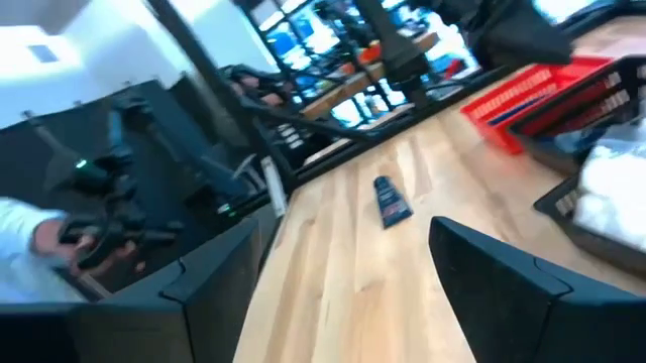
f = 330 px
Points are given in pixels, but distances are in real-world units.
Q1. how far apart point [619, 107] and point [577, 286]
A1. 17.9 in.

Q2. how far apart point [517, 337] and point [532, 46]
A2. 13.3 in.

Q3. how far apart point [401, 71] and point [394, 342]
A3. 20.9 in.

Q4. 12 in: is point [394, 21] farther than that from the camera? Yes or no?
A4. Yes.

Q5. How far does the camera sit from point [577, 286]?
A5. 2.4 in.

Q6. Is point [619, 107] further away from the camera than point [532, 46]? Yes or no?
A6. Yes.

